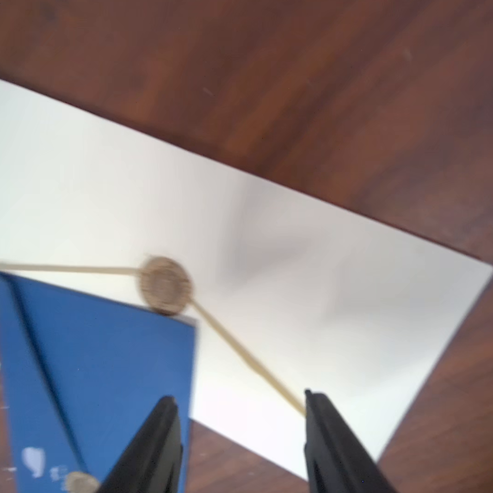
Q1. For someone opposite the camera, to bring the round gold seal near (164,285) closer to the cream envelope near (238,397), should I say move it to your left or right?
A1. left

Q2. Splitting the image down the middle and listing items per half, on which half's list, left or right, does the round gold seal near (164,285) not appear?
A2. right

